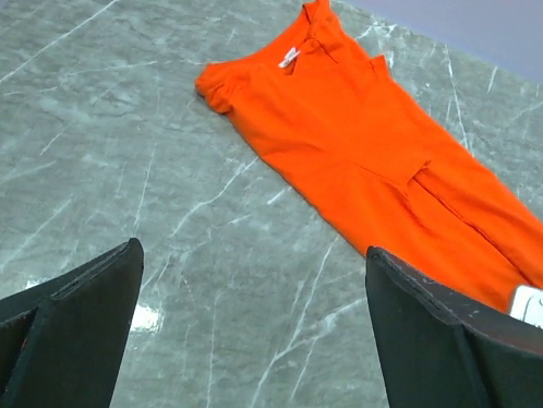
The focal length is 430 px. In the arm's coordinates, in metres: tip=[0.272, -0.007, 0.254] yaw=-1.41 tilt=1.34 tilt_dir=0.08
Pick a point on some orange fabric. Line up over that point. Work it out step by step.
Orange fabric: at (328, 119)
Where the gripper would land: (170, 341)
Error right in the picture ≈ 0.150 m
Error up in the picture ≈ 0.253 m
Picture right, in the arm's axes = (cos(yaw), sin(yaw)) = (cos(-1.41), sin(-1.41)) = (0.160, -0.987)
Picture up, in the arm's axes = (-sin(yaw), cos(yaw)) = (0.987, 0.160)
Move = error right × picture right + error up × picture up = 0.150 × (0.160, -0.987) + 0.253 × (0.987, 0.160) = (0.274, -0.108) m
Target = tip + move = (0.272, -0.007) + (0.274, -0.108) = (0.546, -0.115) m
Length of the move = √(0.274² + (-0.108)²) = 0.295 m
Lined up before the move (within 0.02 m)? 0.295 ≥ 0.02, so no
